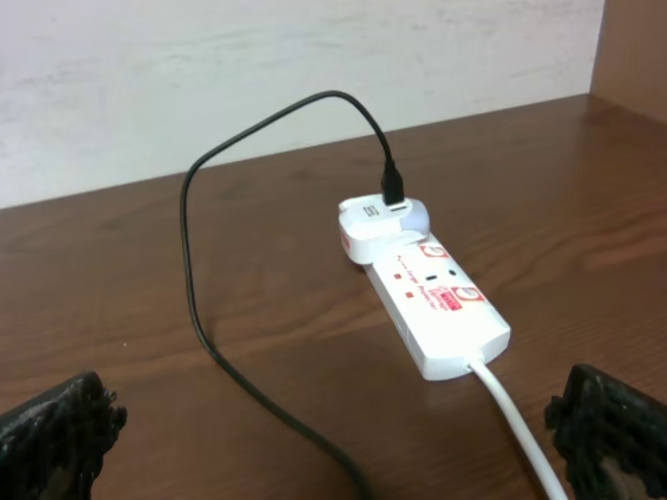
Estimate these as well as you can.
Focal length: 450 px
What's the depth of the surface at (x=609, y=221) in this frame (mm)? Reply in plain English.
I'd estimate 412 mm.
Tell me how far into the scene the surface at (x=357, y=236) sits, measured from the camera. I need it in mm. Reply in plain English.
About 349 mm from the camera.
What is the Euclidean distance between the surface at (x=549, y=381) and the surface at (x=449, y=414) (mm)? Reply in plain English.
It's about 68 mm.
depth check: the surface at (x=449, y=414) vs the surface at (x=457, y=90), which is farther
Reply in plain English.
Probably the surface at (x=457, y=90).
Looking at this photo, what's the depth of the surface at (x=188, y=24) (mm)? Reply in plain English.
503 mm.
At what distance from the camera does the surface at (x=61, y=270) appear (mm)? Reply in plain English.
The depth is 440 mm.
